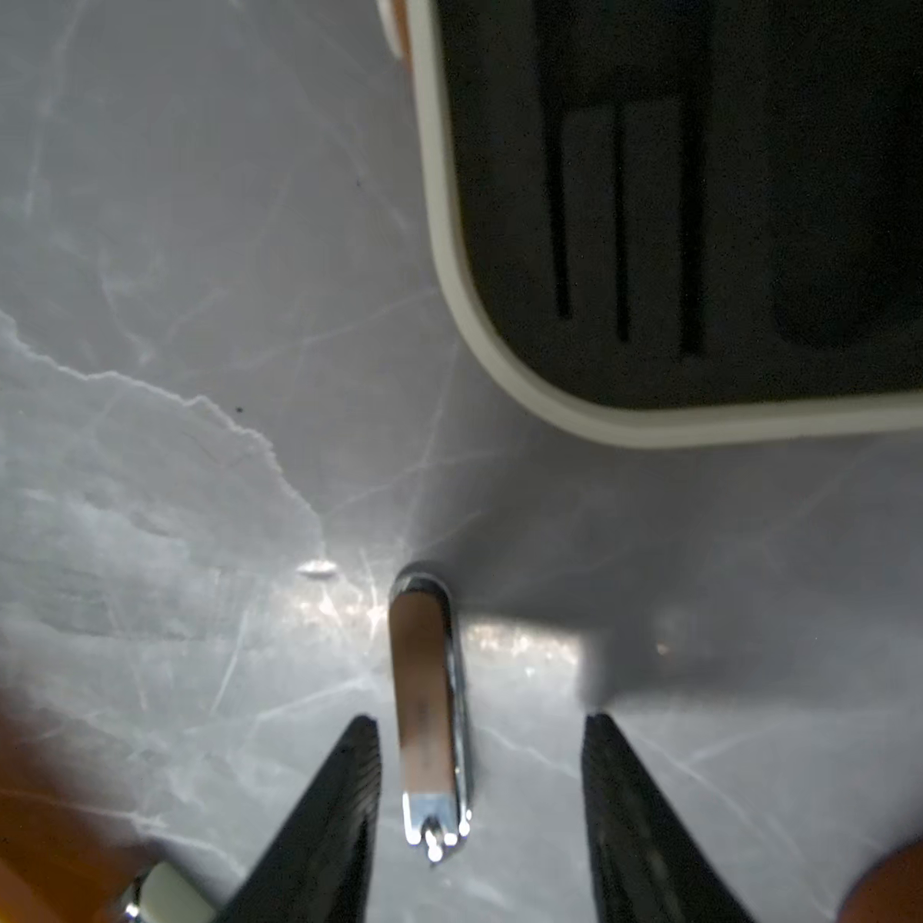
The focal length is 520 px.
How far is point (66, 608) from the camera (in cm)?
11.4
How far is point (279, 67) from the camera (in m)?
0.08
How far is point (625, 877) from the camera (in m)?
0.06
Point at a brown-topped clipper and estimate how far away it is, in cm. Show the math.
Position in the image: (423, 704)
Edges: (396, 719), (468, 713)
Size in the image = √((468 - 396)² + (719 - 713)²) = 72 px
Actual size ≈ 1.5 cm
Distance = focal length · actual size / size in the image = 520 · 1.5 / 72 = 10.8 cm
